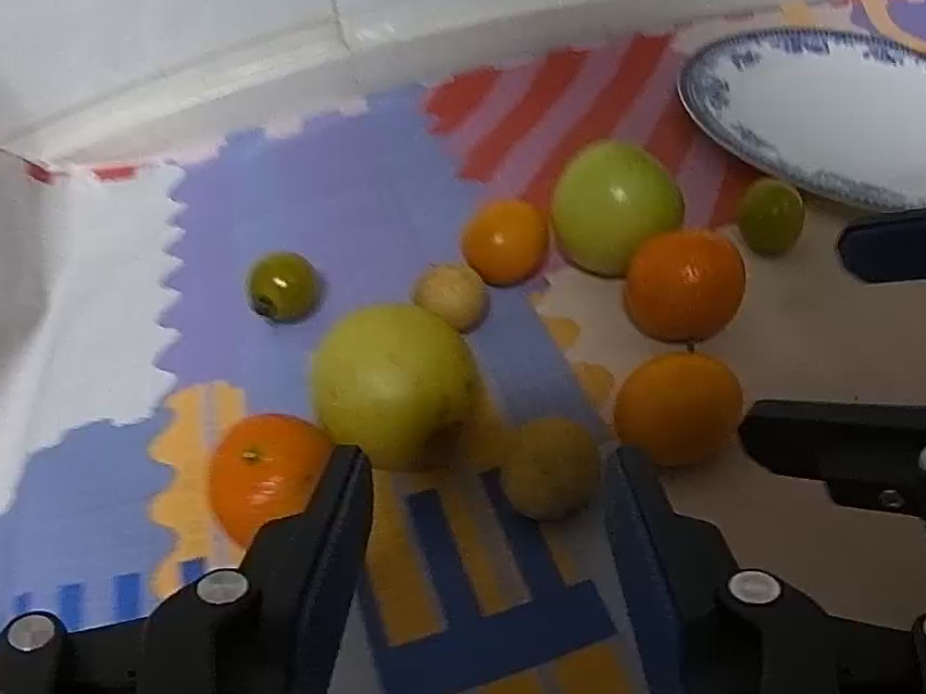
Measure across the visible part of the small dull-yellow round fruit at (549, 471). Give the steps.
Actual span ≈ 2.8 cm
Endpoints: (549, 416), (549, 519)
Apparent span = 519 − 416 = 103 px
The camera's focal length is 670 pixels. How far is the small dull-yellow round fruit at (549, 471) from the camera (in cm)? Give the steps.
Distance from the camera = focal length × actual span ÷ apparent span = 670 × 2.8 ÷ 103 = 18.2 cm
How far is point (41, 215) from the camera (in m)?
0.30
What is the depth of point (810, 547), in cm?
16.1
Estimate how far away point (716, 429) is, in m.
0.18
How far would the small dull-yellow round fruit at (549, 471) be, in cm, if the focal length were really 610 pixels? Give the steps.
Distance from the camera = focal length × actual span ÷ apparent span = 610 × 2.8 ÷ 103 = 16.6 cm
